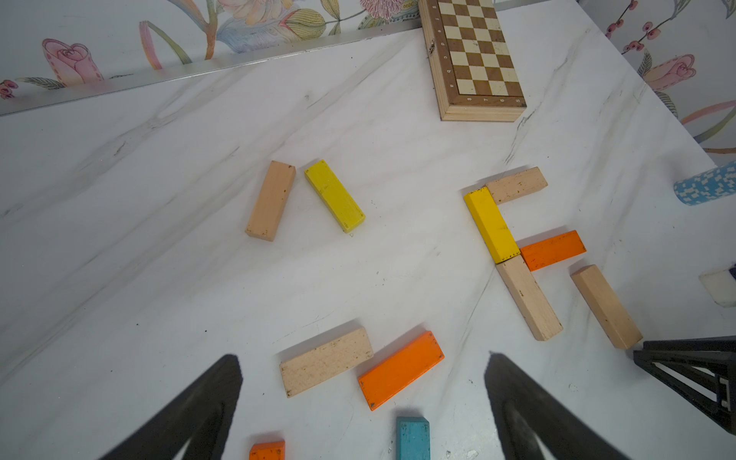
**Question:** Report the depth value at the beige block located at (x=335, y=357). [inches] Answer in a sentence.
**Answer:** The range from the camera to the beige block located at (x=335, y=357) is 10.0 in.

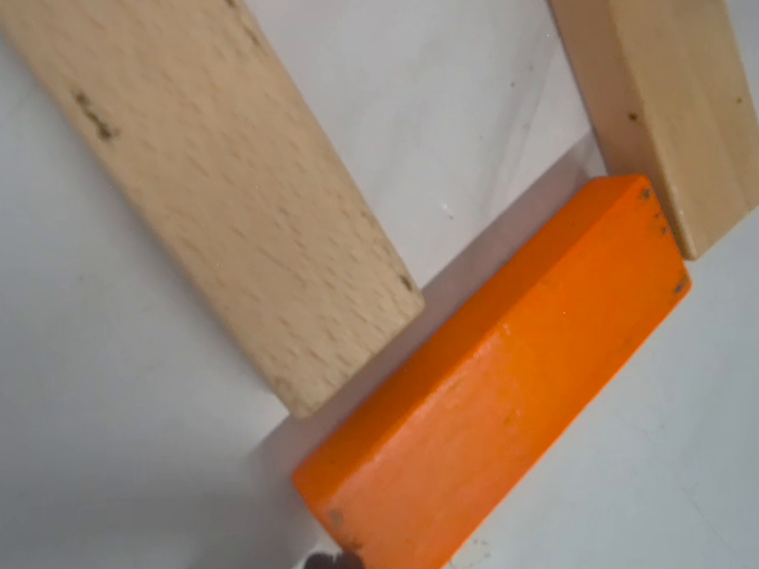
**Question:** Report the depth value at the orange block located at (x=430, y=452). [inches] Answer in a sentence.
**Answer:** The range from the camera to the orange block located at (x=430, y=452) is 3.8 in.

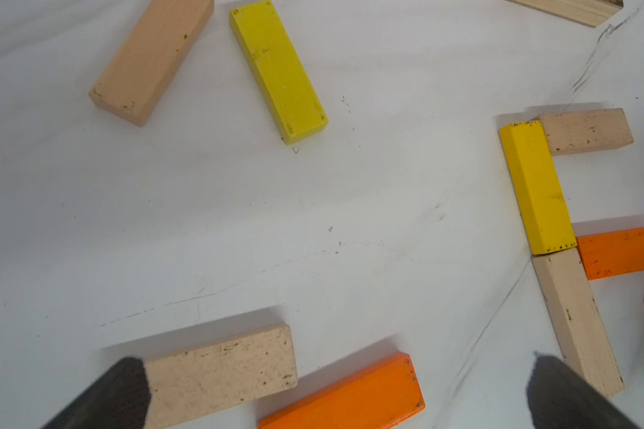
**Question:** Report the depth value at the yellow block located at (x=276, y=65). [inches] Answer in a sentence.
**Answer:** The range from the camera to the yellow block located at (x=276, y=65) is 10.0 in.

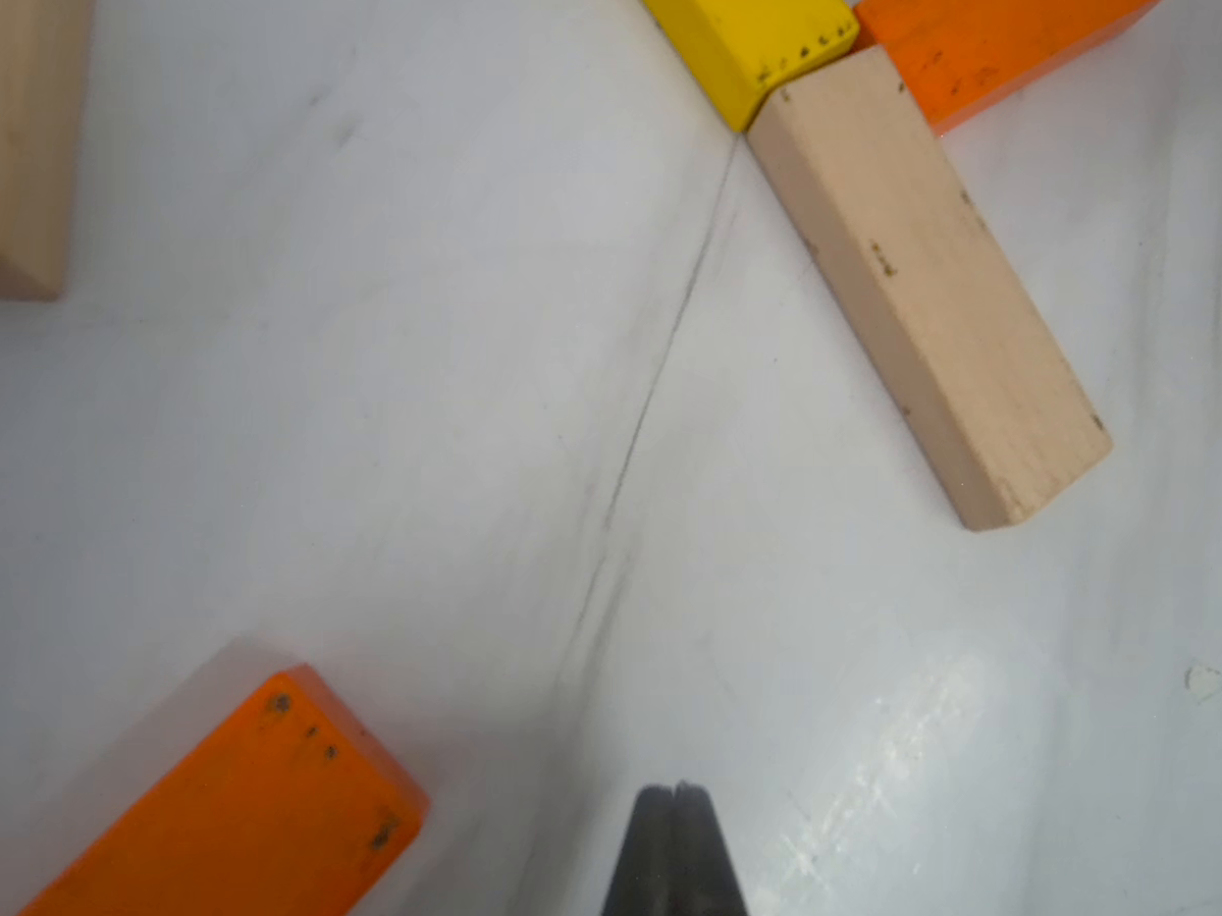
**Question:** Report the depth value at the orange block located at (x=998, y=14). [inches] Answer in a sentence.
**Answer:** The range from the camera to the orange block located at (x=998, y=14) is 5.8 in.

